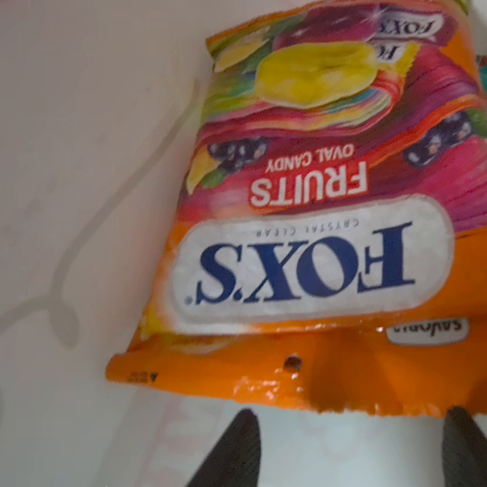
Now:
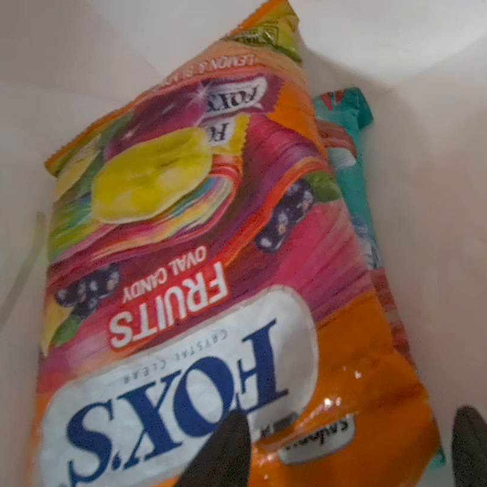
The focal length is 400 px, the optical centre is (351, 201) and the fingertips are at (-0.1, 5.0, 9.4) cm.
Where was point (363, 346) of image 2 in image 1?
out of view
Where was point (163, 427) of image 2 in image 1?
[285, 280]
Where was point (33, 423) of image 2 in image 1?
[169, 242]
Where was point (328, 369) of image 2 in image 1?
[458, 274]
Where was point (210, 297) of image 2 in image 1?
[348, 189]
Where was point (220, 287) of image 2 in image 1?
[361, 182]
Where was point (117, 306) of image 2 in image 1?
[261, 172]
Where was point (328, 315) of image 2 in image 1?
[467, 230]
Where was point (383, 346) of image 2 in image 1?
out of view
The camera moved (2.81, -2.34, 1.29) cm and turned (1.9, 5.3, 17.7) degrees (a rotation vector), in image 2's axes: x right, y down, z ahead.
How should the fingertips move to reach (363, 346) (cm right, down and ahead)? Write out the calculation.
Match in image 1: out of view, so can't triangulate
Depth ≈ 9.6 cm
Right of the camera ≈ 0.3 cm
Down from the camera ≈ 3.2 cm
Offset = (right, down, depth) − fingertips = (0.3, 3.2, 9.6) − (-0.1, 5.0, 9.4) = (0.4, -1.8, 0.2) cm
If I closed now, would that point be between the fingertips? maybe
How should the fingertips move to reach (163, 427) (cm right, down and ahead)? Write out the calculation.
Match in image 1: (285, 280)
Lens distortion: small
Corrected for the turn = (285, 280) rotated by (-1.9, -5.3, -17.7) degrees = (276, 318)
Shift in x = 276 − 163 = 113 px
Pixels from centre = 276 − 351 = -75 px
Depth = (focal length × move right − pixels from centre × move ahead) ÷ shift = (400 × 2.81 − (-75) × 1.29) ÷ 113 = (1124 − (-96.75)) ÷ 113 = 1220.75 ÷ 113 = 10.8 cm
Right of the camera ≈ -5.1 cm
Down from the camera ≈ 5.7 cm
Offset = (right, down, depth) − fingertips = (-5.1, 5.7, 10.8) − (-0.1, 5.0, 9.4) = (-5.0, 0.7, 1.4) cm
If I closed now, would that point be between the fingertips? maybe
